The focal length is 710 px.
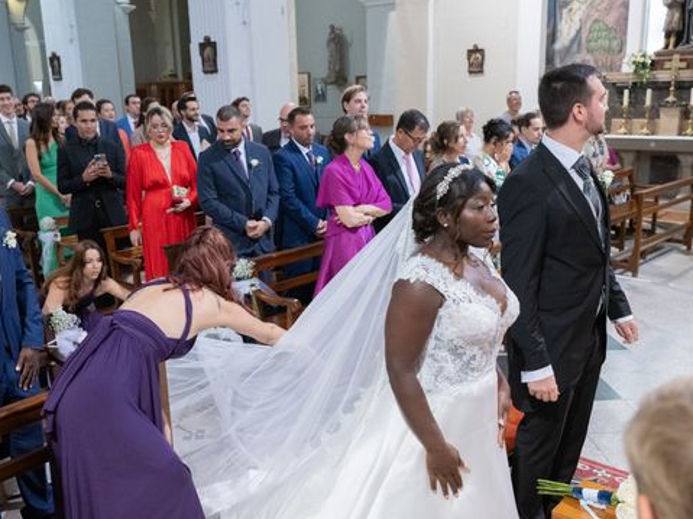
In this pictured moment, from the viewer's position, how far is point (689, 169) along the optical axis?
11686 millimetres

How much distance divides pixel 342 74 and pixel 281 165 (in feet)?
40.6

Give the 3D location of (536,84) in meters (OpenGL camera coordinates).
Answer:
(3.43, 3.17, -12.94)

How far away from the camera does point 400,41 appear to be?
13.6 m

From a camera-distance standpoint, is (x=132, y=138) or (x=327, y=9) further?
(x=327, y=9)

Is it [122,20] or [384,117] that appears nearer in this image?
[384,117]

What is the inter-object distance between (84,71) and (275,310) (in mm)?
9733

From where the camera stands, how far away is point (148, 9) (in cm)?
2105

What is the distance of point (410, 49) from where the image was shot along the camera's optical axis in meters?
13.9

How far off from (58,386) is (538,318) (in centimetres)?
174

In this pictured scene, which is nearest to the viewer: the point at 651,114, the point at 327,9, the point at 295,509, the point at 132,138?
the point at 295,509

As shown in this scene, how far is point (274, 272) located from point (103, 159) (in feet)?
6.27

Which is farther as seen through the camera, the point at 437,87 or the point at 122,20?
the point at 122,20

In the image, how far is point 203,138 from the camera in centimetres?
729

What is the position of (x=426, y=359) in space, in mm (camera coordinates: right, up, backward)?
(265, -333, -2370)

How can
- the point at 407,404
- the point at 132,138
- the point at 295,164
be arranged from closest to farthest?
the point at 407,404 → the point at 295,164 → the point at 132,138

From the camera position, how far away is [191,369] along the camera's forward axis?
3.51 meters

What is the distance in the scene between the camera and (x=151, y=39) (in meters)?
21.4

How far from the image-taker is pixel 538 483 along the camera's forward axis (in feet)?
8.82

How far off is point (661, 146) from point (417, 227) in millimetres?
10538

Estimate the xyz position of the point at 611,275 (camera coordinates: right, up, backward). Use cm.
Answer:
(113, -7, -303)

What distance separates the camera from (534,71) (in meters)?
13.2

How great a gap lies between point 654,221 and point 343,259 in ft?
18.8
